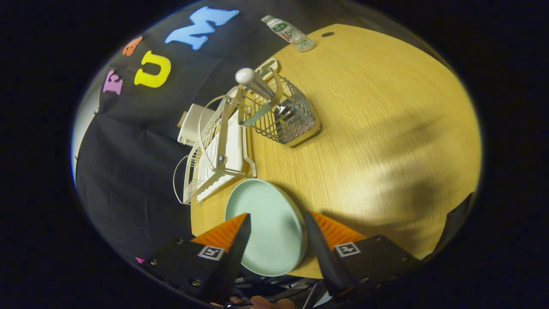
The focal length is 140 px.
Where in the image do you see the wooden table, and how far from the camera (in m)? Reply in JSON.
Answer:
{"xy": [369, 141], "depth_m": 0.141}

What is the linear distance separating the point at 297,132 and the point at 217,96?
0.783 metres

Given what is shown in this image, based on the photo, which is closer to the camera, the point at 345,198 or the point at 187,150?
the point at 345,198

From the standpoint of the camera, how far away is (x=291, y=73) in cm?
30.4

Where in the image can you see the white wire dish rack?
[214, 154]

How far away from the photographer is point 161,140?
2.908ft

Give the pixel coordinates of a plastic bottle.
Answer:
(289,33)

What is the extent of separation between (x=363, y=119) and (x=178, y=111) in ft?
3.456

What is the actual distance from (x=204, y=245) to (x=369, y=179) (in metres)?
0.167

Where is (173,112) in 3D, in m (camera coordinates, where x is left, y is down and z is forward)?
(0.737, -0.387, 0.732)

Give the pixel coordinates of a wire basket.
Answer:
(285, 118)

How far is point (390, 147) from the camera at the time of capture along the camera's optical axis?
119mm

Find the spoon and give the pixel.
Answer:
(257, 86)

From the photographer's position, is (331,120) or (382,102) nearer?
(382,102)

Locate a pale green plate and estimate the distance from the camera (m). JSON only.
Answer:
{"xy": [268, 223], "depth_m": 0.207}

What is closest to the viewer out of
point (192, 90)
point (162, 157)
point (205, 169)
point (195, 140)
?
point (205, 169)

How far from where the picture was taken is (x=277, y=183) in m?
0.229

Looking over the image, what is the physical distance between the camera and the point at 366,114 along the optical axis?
0.489ft

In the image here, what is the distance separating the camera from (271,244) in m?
0.186

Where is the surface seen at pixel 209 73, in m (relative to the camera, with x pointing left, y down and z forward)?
(0.374, -0.550, 0.564)

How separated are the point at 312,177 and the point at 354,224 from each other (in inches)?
3.61

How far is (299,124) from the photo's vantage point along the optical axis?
19.3 cm

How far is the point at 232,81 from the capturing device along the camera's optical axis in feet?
2.162
